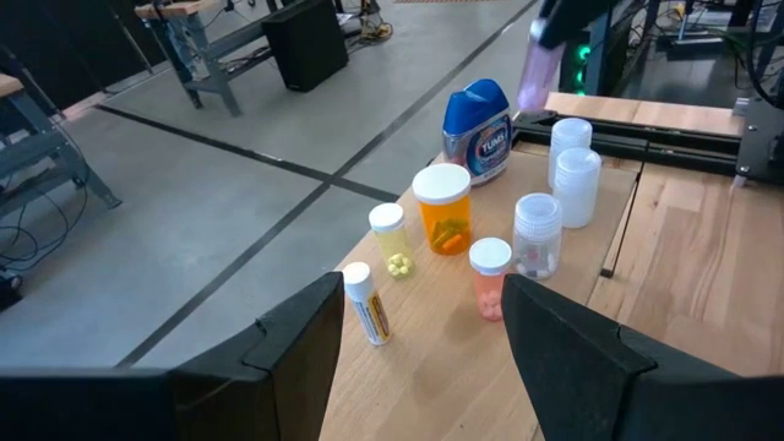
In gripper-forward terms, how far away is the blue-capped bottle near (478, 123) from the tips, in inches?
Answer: The fingertips would draw even with the blue-capped bottle near (478, 123) after a forward move of 10.6 inches.
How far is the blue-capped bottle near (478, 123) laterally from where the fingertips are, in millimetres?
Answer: The side-to-side move that centers the gripper on the blue-capped bottle near (478, 123) is 64 millimetres to the right.
